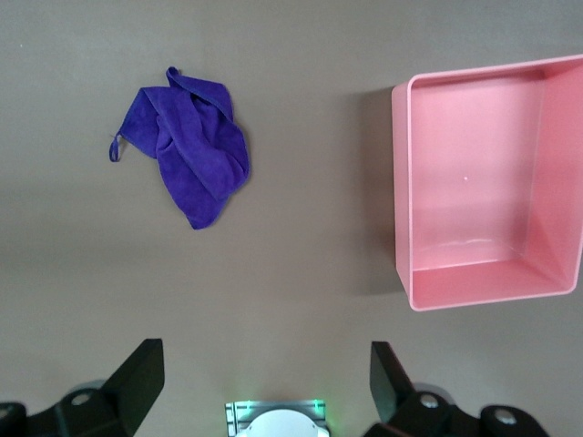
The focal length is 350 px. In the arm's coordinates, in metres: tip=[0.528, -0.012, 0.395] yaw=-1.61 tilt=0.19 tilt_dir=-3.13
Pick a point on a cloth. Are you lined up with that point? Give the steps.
Cloth: pixel (180, 123)
Spot straight below the gripper: (280, 180)
Error right in the picture ≈ -0.137 m
Error up in the picture ≈ 0.088 m
Picture right, in the arm's axes = (cos(yaw), sin(yaw)) = (cos(-1.61), sin(-1.61)) = (-0.039, -0.999)
Picture up, in the arm's axes = (-sin(yaw), cos(yaw)) = (0.999, -0.039)
Move = error right * picture right + error up * picture up = -0.137 * (-0.039, -0.999) + 0.088 * (0.999, -0.039) = (0.093, 0.133) m
Target = tip + move = (0.528, -0.012) + (0.093, 0.133) = (0.621, 0.121) m
Length of the move = sqrt(0.093^2 + 0.133^2) = 0.162 m
Lined up (within 0.02 m)? 0.162 >= 0.02, so no
